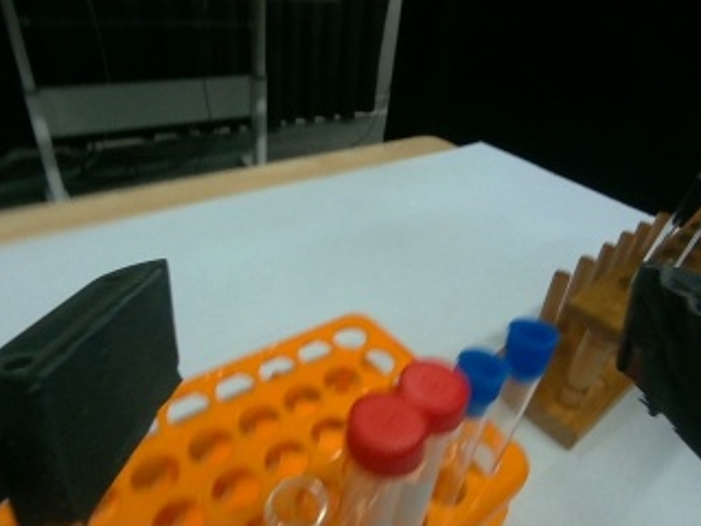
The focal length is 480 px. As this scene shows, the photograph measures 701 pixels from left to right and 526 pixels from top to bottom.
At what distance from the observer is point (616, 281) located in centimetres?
25.8

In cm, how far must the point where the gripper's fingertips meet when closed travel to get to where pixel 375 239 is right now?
32.6

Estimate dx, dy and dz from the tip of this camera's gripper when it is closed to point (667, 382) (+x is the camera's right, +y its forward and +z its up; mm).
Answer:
(40, -37, -12)

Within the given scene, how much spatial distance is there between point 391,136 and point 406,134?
0.087 m

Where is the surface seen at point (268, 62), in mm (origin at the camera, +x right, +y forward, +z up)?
(-385, 2215, 938)

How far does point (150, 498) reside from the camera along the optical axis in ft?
0.567

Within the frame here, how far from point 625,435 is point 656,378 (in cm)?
24.5

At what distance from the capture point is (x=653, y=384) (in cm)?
7.8

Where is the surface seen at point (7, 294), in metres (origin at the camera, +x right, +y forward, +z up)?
(-0.237, 0.325, -0.022)

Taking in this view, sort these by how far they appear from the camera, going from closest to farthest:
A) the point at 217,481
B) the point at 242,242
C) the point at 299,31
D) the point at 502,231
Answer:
the point at 217,481, the point at 242,242, the point at 502,231, the point at 299,31

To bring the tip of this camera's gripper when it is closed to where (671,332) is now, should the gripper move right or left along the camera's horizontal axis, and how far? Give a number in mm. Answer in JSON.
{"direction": "right", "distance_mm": 40}

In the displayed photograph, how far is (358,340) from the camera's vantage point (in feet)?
1.059

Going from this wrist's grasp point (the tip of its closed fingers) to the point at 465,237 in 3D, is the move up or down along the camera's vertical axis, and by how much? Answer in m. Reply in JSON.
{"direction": "up", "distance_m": 0.031}

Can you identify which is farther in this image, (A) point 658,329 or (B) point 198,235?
(B) point 198,235

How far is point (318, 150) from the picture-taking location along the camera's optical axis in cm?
226.5

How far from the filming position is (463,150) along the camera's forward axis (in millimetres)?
673

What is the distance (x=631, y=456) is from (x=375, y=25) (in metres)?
2.596

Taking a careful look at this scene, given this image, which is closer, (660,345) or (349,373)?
(660,345)

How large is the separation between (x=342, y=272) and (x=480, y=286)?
0.377 feet

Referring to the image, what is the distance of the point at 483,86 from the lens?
1303 mm

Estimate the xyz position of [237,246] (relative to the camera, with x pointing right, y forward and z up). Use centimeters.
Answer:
(-9.6, 40.4, 1.4)

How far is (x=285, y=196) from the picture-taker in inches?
19.49

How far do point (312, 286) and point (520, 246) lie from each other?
0.706ft

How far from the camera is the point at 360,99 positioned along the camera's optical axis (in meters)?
2.670

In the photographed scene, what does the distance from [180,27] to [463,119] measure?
3.919 feet

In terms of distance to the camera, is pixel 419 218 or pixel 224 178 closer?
pixel 419 218

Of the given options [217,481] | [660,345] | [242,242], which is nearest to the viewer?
[660,345]
